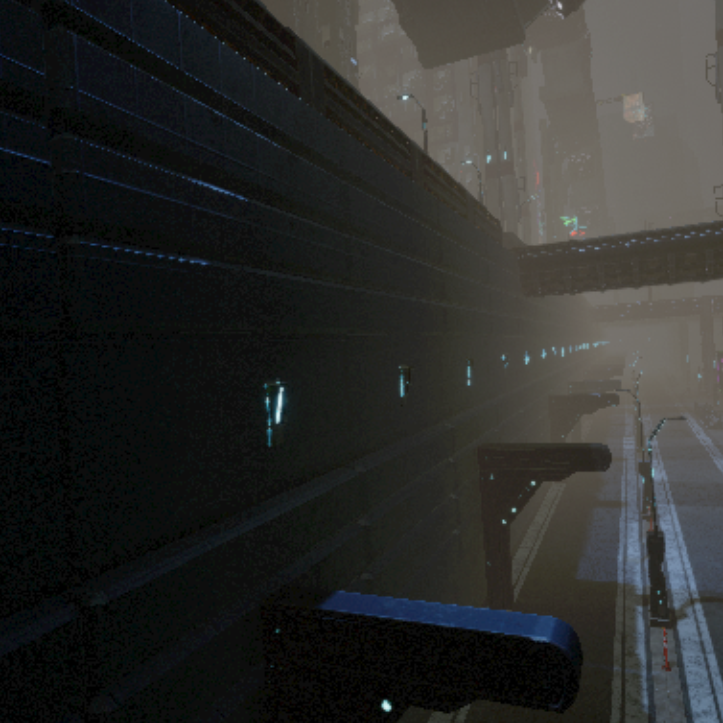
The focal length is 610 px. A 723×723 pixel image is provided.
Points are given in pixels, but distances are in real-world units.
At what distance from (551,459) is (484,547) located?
338cm

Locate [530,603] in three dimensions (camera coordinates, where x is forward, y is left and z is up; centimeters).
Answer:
(1913, -510, -739)

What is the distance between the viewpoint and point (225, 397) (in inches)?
294

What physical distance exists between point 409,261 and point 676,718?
1099cm

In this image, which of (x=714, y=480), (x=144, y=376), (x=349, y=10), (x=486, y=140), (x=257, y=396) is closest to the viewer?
(x=144, y=376)

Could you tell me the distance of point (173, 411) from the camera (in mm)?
6589

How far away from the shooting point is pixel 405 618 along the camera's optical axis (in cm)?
682

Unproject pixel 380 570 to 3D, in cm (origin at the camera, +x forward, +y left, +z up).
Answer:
(1121, -32, -380)

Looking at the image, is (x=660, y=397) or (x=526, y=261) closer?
(x=526, y=261)

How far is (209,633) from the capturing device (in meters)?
6.68

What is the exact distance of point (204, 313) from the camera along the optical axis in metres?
6.84

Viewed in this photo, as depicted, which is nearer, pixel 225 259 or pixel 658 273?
pixel 225 259

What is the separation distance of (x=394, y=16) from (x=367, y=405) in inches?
2871

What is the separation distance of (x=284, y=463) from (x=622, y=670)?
11314 millimetres

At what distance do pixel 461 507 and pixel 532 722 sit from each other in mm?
5116

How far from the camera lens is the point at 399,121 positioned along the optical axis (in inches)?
2767

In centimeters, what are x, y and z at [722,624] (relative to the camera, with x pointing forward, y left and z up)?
(1721, -968, -710)

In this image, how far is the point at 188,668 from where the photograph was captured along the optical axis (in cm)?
628

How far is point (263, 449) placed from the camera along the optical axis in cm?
820

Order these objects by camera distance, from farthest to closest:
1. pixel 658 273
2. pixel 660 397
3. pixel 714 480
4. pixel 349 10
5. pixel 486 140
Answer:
pixel 660 397, pixel 486 140, pixel 349 10, pixel 714 480, pixel 658 273

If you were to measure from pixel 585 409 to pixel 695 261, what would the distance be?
37.2 ft

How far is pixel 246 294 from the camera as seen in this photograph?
7.65 metres

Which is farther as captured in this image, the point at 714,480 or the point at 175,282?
the point at 714,480
